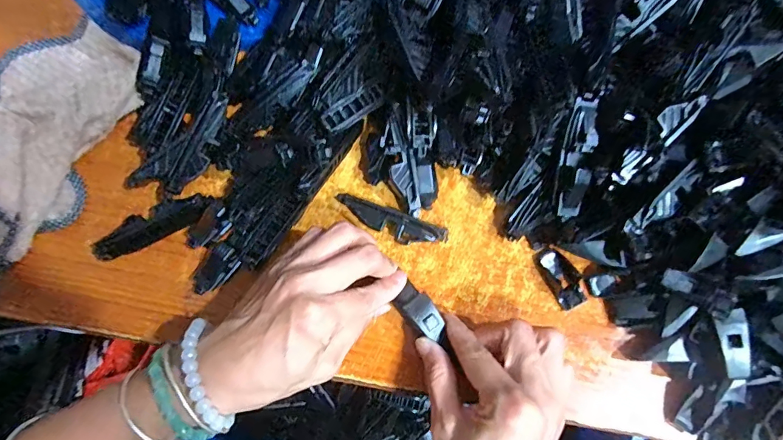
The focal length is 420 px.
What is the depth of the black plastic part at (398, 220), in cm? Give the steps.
Opposite edges: (335, 196), (445, 240)
True span: about 8.4 cm
Span in pixels = sqrt((445 - 335)^2 + (240 - 196)^2) = 118 px
Distance = focal length * true span / span in pixels = 420 * 8.4 / 118 = 29.9 cm
